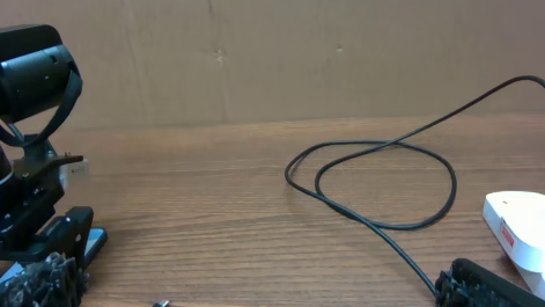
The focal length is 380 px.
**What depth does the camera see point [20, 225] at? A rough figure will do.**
I'd say 27 cm.

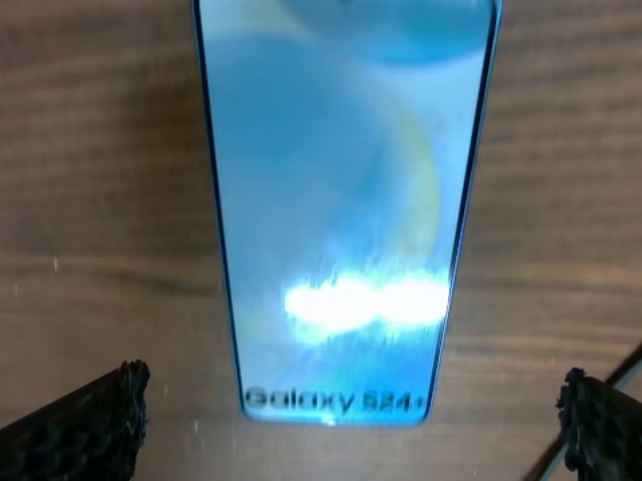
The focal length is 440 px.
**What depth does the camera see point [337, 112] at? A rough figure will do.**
I'd say 12 cm.

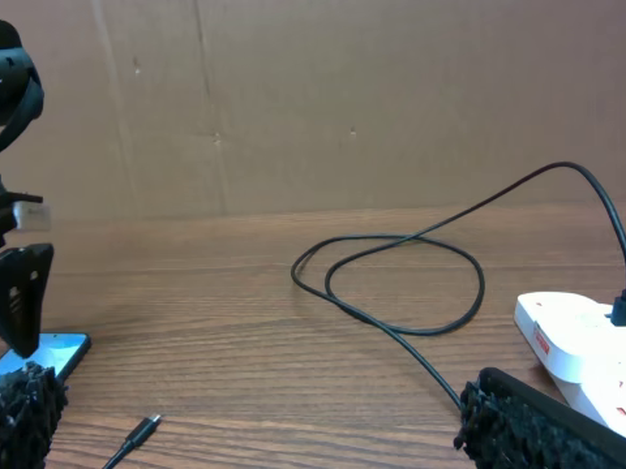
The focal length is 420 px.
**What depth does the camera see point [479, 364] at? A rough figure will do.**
I'd say 34 cm.

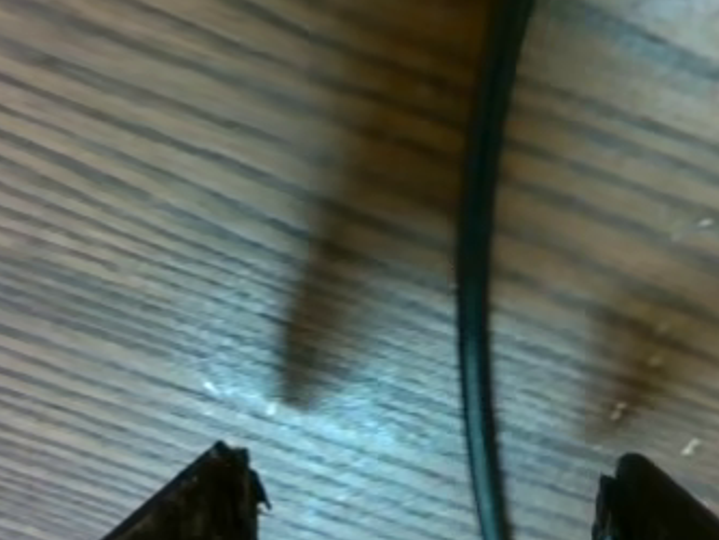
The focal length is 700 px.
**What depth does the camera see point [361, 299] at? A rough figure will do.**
I'd say 10 cm.

